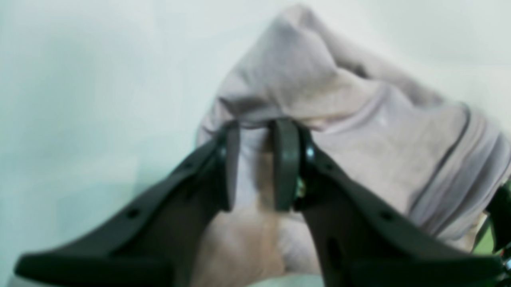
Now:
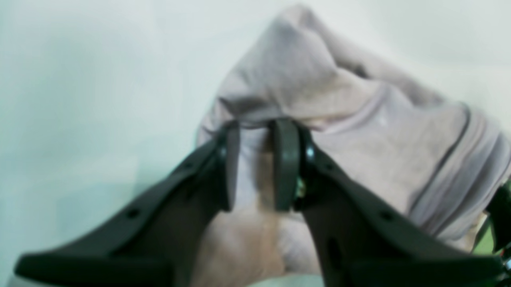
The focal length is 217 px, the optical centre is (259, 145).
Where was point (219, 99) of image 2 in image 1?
moved
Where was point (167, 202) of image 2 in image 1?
on the gripper
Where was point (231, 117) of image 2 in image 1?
moved
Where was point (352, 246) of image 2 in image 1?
on the gripper
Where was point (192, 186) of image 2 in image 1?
on the gripper
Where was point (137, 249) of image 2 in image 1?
on the gripper
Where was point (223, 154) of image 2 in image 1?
on the gripper
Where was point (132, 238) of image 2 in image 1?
on the gripper
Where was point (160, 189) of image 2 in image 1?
on the gripper
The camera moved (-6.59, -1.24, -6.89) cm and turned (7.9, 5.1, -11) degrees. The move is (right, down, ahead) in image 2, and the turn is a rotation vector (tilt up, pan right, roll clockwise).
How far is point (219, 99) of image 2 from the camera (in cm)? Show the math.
Same point in image 1: it moved, so can't triangulate
Estimated depth ≈ 11.4 cm
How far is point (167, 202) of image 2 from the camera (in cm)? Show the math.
Same point in image 1: it moves with the camera, so can't triangulate
Estimated depth ≈ 6.5 cm
